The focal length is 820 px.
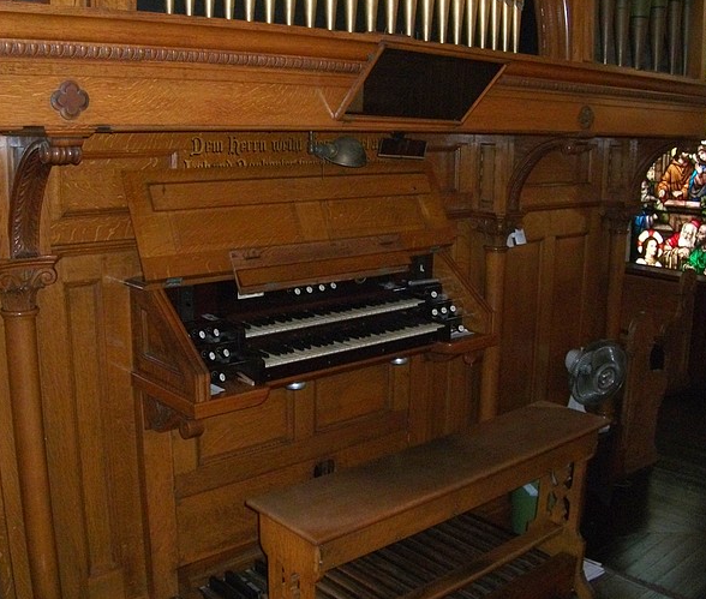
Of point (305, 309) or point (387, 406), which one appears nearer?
point (305, 309)

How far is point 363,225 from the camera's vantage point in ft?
12.8

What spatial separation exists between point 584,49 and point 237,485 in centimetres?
273

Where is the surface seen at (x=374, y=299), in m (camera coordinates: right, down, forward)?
(0.10, 0.00, 3.90)

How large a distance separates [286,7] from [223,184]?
2.75 feet

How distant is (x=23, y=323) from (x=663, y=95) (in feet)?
12.0

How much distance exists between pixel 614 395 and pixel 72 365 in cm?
343

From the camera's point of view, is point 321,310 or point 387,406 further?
point 387,406

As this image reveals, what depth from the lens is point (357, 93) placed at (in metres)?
3.11

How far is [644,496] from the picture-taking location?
548 centimetres

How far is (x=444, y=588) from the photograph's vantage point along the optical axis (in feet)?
11.1

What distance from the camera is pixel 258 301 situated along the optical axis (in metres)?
3.51

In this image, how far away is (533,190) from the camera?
5.19m

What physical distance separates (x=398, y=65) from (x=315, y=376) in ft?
4.21

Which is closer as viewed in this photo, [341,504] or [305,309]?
[341,504]

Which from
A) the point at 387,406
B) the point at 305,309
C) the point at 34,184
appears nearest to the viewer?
the point at 34,184

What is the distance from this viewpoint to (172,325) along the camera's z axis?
10.2 ft

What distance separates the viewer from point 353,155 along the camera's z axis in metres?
3.80

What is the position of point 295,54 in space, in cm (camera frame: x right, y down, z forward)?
(-20, -86, 287)

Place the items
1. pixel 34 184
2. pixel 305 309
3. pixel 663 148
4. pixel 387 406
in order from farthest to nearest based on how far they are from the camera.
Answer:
pixel 663 148 > pixel 387 406 > pixel 305 309 > pixel 34 184

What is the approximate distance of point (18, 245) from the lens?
9.60ft

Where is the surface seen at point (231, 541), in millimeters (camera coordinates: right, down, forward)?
(-589, 1171, 3963)

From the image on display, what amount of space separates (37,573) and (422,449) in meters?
1.62
